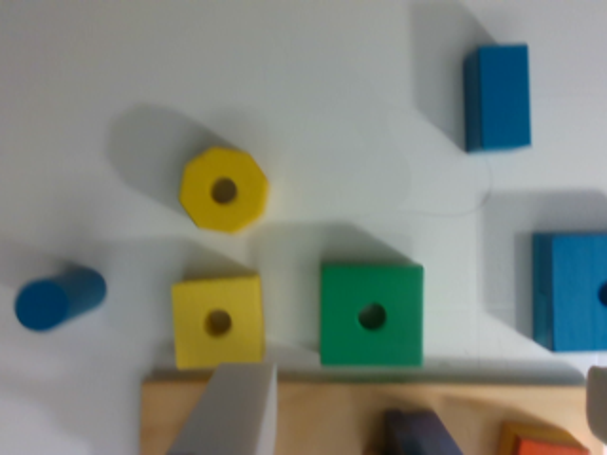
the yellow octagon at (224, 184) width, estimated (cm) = 4.8
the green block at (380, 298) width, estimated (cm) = 5.8
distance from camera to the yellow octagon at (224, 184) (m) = 0.361
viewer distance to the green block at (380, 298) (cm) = 33.8
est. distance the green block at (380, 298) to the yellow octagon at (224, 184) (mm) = 118
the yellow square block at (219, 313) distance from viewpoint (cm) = 36.1
